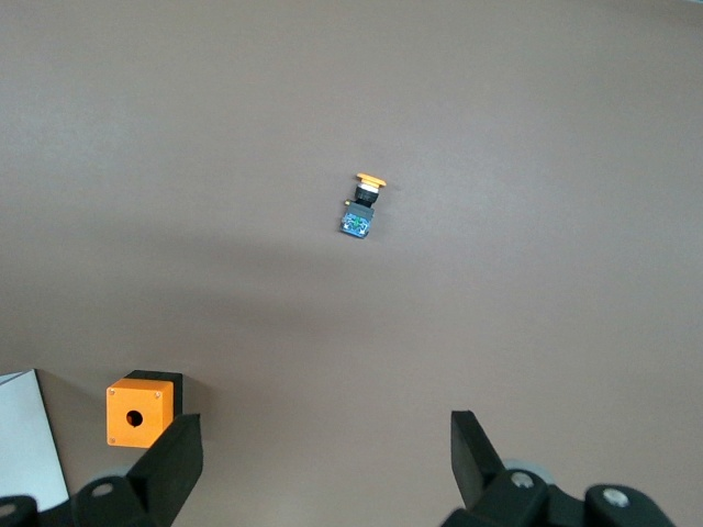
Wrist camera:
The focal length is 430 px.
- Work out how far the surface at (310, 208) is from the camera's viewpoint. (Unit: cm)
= 56
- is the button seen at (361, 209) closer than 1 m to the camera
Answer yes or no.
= Yes
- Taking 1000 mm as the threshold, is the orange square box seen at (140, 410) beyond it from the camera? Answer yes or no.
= No
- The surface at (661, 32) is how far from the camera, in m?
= 0.52
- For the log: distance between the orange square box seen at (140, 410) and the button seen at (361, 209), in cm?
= 37
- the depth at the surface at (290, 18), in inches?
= 21
